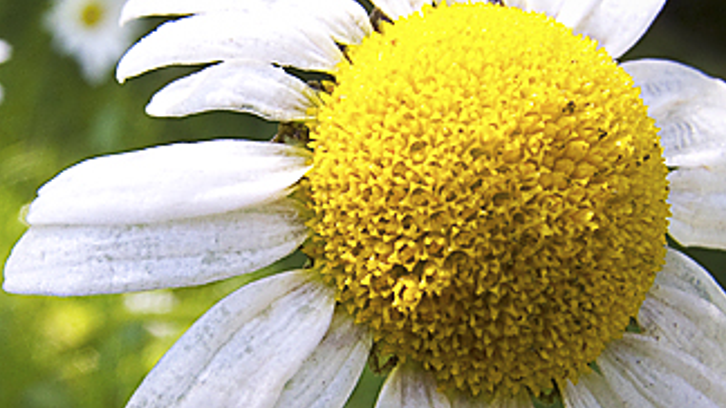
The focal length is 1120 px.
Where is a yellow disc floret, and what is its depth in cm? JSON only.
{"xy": [485, 196], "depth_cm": 5.0}
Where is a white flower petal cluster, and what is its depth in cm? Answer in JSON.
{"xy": [308, 350], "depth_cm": 5.1}
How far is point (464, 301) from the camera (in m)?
0.051
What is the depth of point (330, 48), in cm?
5.5
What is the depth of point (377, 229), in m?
0.051
